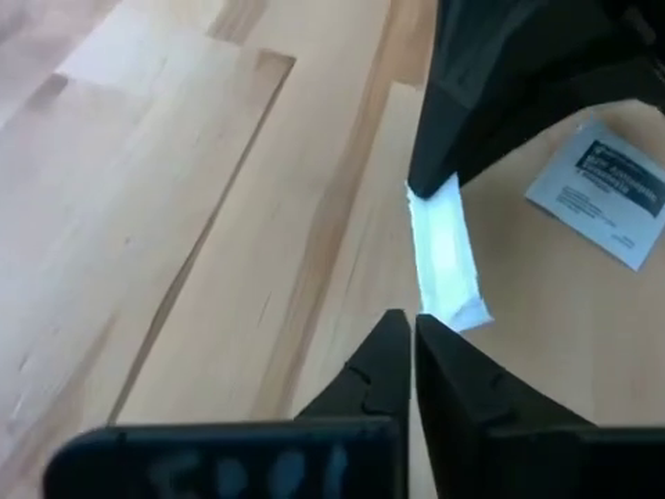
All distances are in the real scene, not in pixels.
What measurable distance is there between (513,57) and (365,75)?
3.53 inches

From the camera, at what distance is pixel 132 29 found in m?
0.20

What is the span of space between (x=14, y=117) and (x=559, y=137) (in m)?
0.21

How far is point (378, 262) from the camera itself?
150mm

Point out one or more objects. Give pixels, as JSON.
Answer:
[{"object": "thin white strip", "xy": [444, 255]}]

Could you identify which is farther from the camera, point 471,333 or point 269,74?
point 269,74

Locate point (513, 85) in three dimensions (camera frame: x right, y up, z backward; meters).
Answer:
(0.053, 0.048, -0.127)

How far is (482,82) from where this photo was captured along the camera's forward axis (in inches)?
4.86

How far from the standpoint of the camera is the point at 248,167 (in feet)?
0.55

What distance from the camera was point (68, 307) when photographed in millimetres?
139

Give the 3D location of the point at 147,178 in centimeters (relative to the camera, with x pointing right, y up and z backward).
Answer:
(-6.5, 2.5, -16.4)

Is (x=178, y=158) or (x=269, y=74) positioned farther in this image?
(x=269, y=74)

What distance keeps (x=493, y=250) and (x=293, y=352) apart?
78mm

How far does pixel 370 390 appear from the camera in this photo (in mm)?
67

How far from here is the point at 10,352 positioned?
13.2 cm

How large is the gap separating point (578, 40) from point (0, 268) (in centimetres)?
18.1

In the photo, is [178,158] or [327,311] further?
[178,158]

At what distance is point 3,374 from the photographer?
128mm
